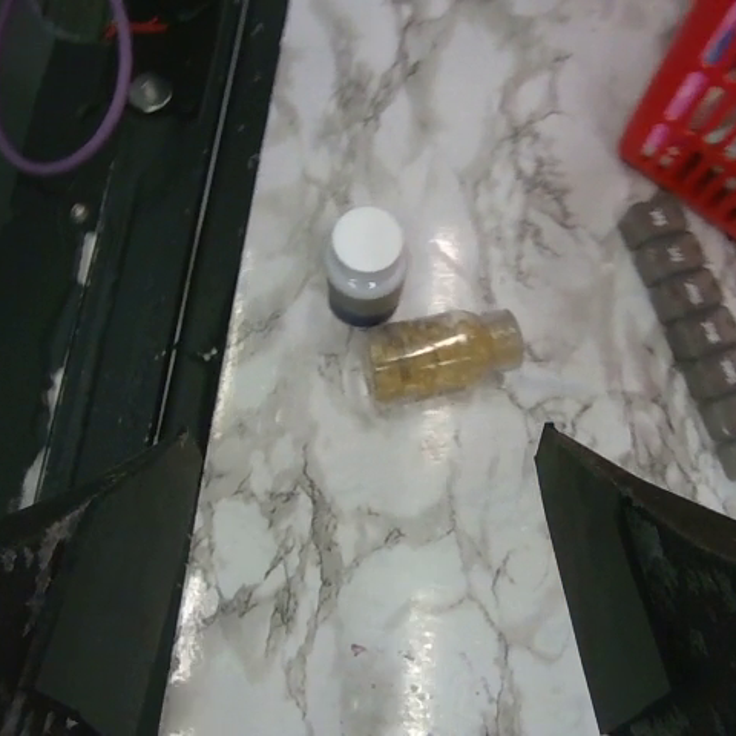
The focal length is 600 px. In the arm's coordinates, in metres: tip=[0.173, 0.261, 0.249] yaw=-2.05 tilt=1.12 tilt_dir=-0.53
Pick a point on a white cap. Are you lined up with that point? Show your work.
White cap: at (365, 238)
Where the gripper would land if lowered straight down: (344, 493)
Offset right in the image ≈ 0.010 m
Offset up in the image ≈ 0.131 m
Image right, in the arm's axes = (cos(yaw), sin(yaw)) = (cos(-2.05), sin(-2.05)) = (-0.461, -0.887)
Image up, in the arm's axes = (-sin(yaw), cos(yaw)) = (0.887, -0.461)
Move = offset right × image right + offset up × image up = 0.010 × (-0.461, -0.887) + 0.131 × (0.887, -0.461) = (0.112, -0.069) m
Goal = tip + move = (0.173, 0.261) + (0.112, -0.069) = (0.285, 0.192) m
Length of the move = √(0.112² + (-0.069)²) = 0.132 m
Lined up (within 0.02 m)? 0.132 ≥ 0.02, so no
